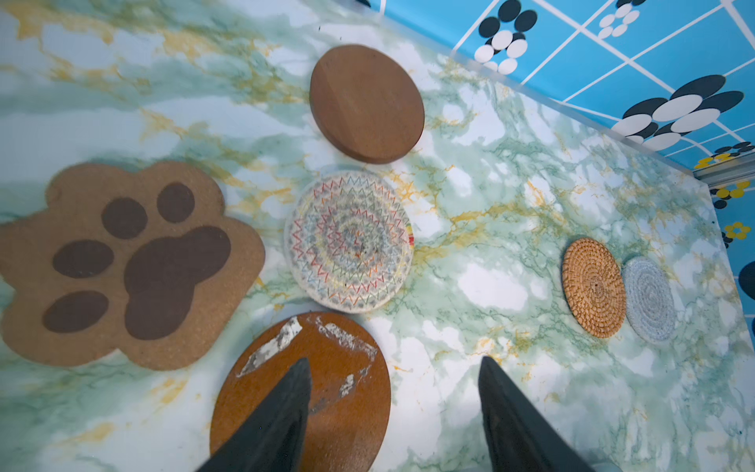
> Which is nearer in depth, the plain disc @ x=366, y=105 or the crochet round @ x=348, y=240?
The crochet round
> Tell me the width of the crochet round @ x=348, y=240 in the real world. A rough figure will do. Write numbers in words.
One hundred two millimetres
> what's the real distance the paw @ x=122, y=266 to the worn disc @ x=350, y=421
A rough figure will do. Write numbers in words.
One hundred sixty-five millimetres
